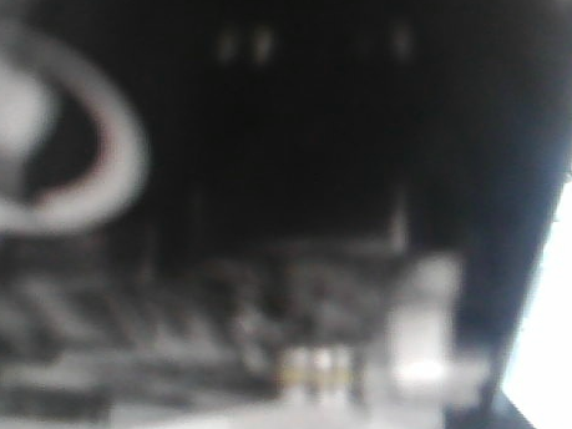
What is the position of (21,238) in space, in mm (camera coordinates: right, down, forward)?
(-21, 2, 48)

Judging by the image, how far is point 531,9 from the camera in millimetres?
42

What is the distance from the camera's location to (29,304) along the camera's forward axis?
0.051 metres

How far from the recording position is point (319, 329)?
2.08 inches

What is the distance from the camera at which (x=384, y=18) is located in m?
0.042

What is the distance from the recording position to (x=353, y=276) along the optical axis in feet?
0.165

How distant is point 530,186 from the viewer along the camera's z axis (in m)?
0.048

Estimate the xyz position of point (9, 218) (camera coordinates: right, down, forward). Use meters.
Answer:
(-0.021, 0.000, 0.048)

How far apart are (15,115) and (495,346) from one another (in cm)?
4.4

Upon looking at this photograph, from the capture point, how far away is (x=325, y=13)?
1.67 inches

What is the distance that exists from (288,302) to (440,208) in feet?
0.048

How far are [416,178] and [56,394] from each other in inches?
1.47

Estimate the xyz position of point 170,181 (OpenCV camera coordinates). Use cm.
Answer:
(-0.9, -0.3, 4.7)

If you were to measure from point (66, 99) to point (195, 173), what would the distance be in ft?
0.035

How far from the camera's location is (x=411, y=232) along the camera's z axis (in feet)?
0.161

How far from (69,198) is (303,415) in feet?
0.094

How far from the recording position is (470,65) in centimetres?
4.4
